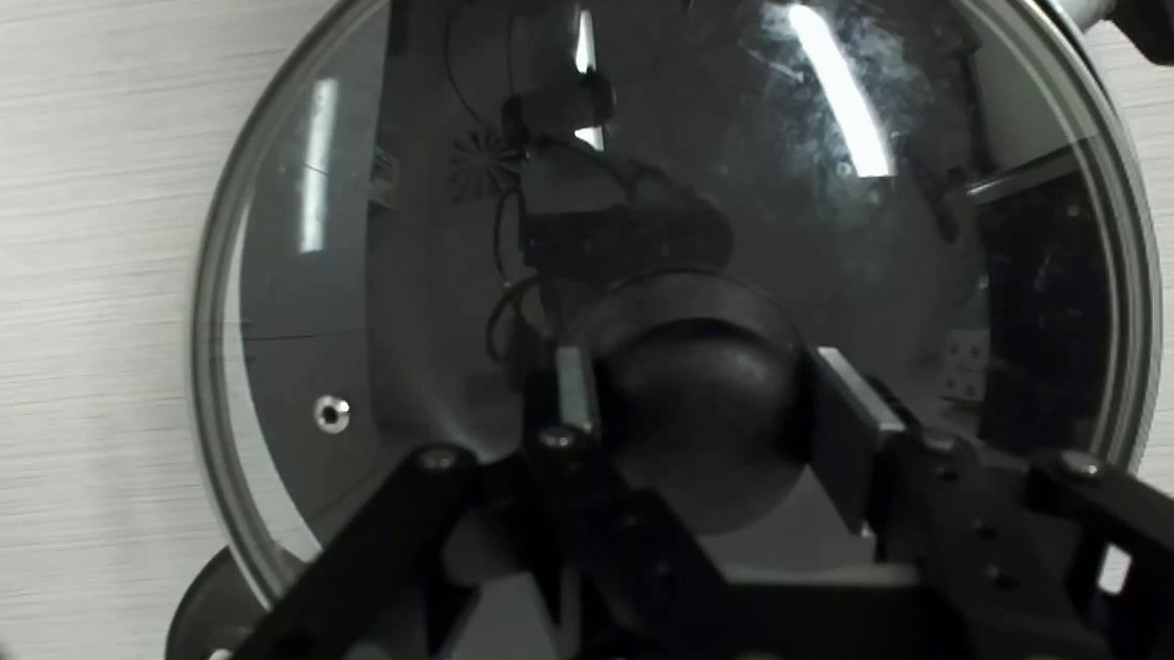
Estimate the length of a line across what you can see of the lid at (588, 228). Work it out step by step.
Actual span ≈ 24.2 cm
Edges: (197, 290), (1125, 144)
Apparent span = sqrt((1125 - 197)^2 + (290 - 144)^2) = 939 px
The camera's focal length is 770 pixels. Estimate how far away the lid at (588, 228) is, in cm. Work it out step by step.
Depth = focal length * actual span / apparent span = 770 * 24.2 / 939 = 19.8 cm
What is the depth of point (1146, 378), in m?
0.204
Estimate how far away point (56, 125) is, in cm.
31.3
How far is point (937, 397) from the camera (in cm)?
20.9
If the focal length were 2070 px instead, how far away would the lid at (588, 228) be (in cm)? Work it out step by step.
Depth = focal length * actual span / apparent span = 2070 * 24.2 / 939 = 53.3 cm
